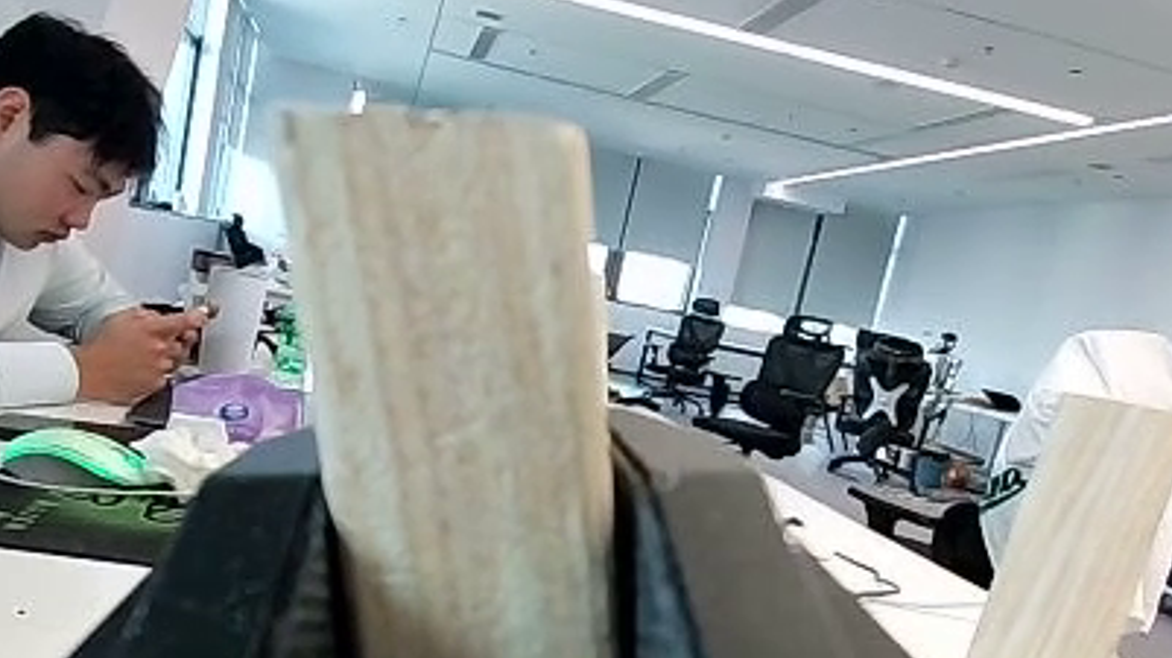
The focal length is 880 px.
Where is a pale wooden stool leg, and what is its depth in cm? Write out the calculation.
Position in the image: (434, 261)
Opposite edges: (349, 577), (608, 551)
Apparent size = sqrt((608 - 349)**2 + (577 - 551)**2) = 260 px
Physical size ~ 2.1 cm
Distance from the camera = focal length * physical size / apparent size = 880 * 2.1 / 260 = 7.1 cm
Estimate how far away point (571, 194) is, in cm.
6.9
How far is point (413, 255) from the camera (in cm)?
6.9
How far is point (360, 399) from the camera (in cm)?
7.1
